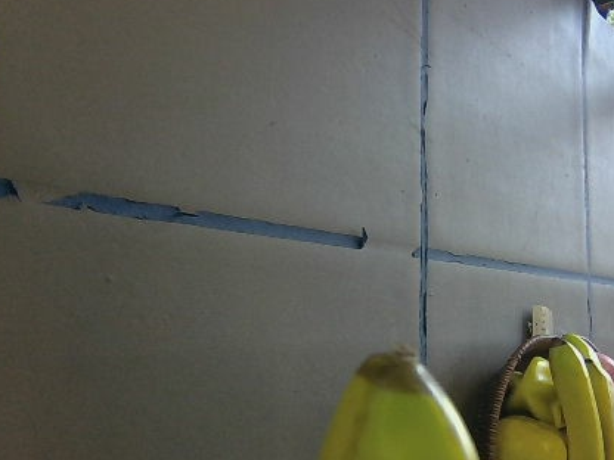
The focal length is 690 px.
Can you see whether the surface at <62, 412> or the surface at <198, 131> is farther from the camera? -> The surface at <198, 131>
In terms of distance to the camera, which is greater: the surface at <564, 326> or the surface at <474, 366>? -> The surface at <564, 326>
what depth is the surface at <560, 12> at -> 90.0 cm
